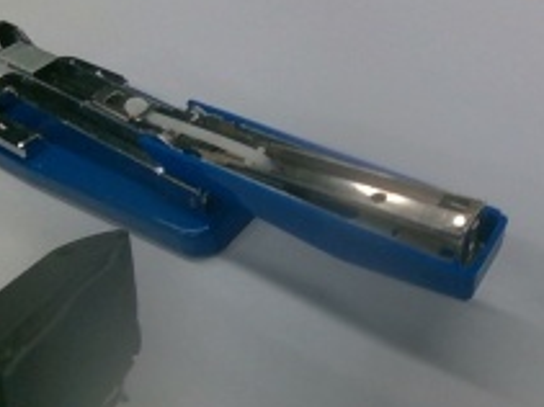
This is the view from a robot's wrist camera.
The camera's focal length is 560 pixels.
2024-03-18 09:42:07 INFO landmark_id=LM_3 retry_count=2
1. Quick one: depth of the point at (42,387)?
6.7 centimeters
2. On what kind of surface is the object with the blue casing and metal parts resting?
A plain, pale surface
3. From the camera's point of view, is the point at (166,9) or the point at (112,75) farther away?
the point at (166,9)
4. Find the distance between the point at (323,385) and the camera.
15.1 centimeters
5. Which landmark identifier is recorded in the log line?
LM_3
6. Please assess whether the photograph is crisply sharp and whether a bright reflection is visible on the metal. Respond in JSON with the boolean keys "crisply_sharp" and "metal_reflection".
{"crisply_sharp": false, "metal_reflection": true}
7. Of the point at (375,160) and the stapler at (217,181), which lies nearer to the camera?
the stapler at (217,181)
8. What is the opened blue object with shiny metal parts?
A stapler
